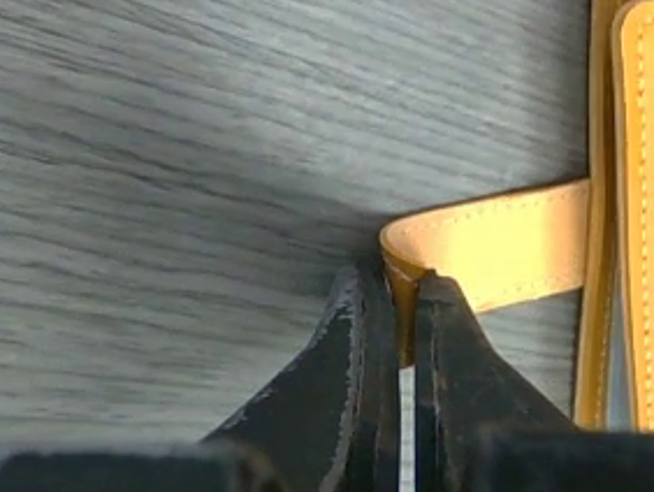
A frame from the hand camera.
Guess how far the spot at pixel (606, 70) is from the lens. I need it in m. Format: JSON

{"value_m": 0.152}

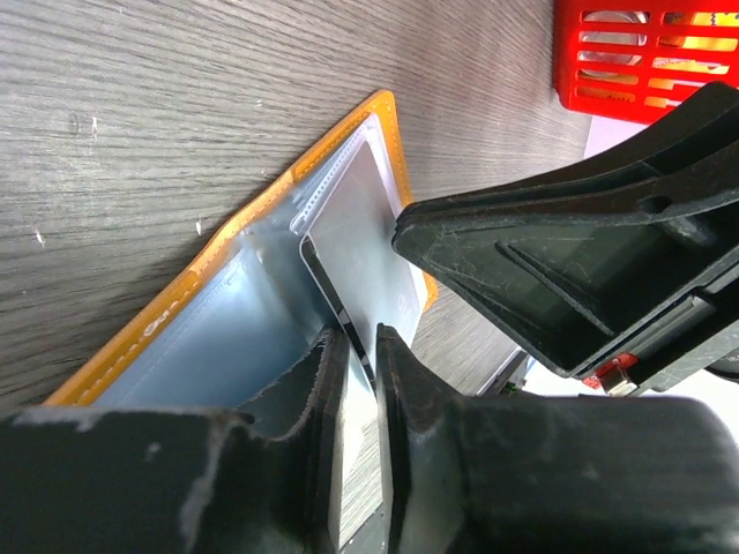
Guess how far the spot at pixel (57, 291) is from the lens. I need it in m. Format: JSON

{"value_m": 0.086}

